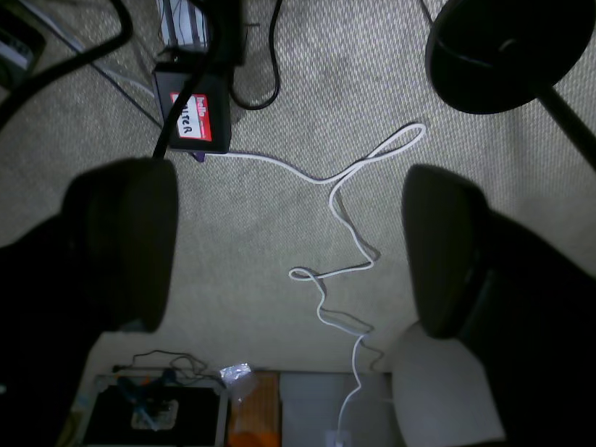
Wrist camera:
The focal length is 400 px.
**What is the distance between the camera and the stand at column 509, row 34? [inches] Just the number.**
21.4

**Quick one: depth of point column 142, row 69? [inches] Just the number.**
23.7

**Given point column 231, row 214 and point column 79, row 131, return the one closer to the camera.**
point column 79, row 131

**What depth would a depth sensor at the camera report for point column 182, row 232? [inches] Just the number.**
34.8

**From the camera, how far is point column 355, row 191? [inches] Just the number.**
31.2

